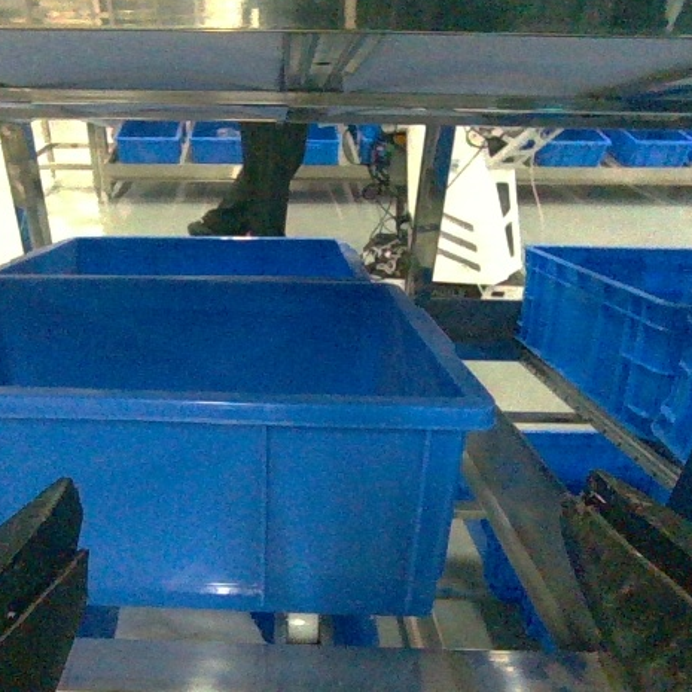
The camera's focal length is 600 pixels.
> Report the depth value at the blue box @ (256, 435). Measure in m. Digits only.
0.364
> Relative to where the hand is now, is the blue box @ (256, 435) left or right?
left
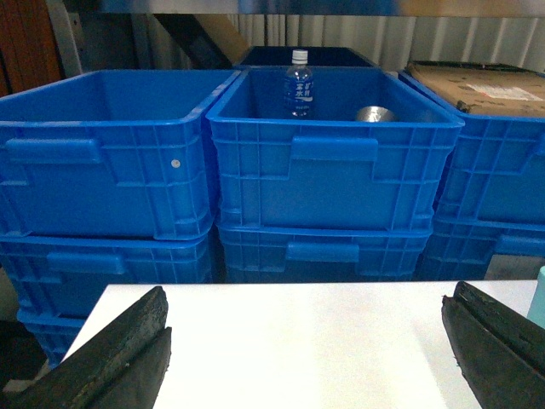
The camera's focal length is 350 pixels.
> Report the depth value at the blue box @ (329, 170). Measure in m. Digits only.
0.447
> Relative to where the hand is now, is the blue box @ (329, 170) left or right?
right
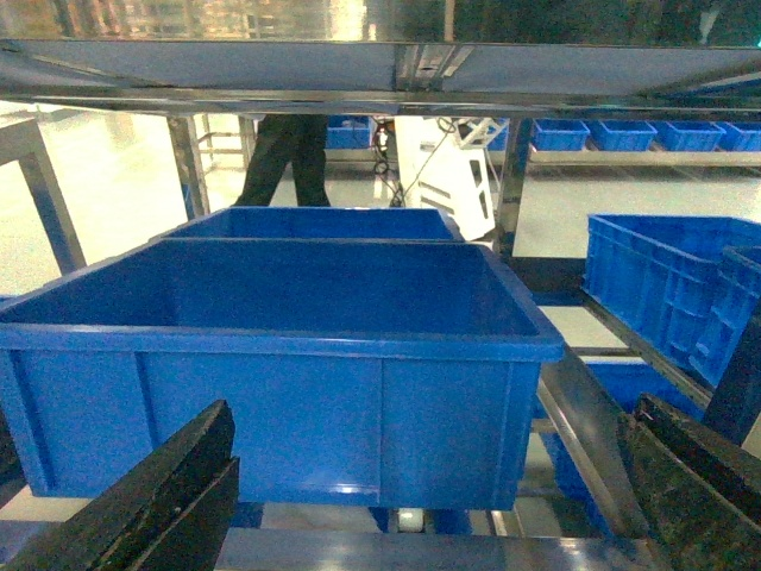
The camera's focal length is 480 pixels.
> Report the depth value at the blue box @ (373, 365). Measure in m. Digits only.
0.364
> Relative to where the hand is now, is the blue box @ (373, 365) left or right?
left
